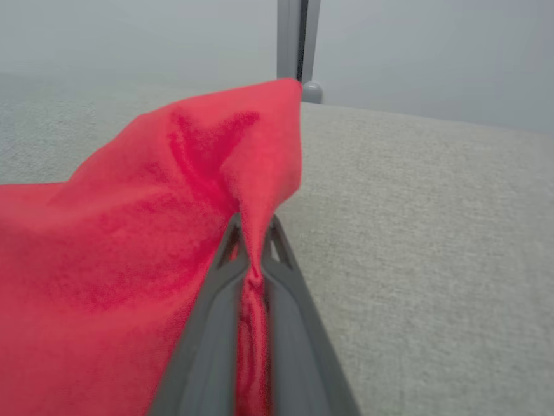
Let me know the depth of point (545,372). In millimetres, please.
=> 130 millimetres from the camera.
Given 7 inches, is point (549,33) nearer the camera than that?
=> no
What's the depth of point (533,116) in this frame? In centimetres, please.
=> Depth: 49.6 centimetres.
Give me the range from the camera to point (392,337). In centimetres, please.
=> Estimated at 13.7 centimetres.
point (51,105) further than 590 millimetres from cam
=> no
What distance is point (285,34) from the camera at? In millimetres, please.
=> Around 502 millimetres.
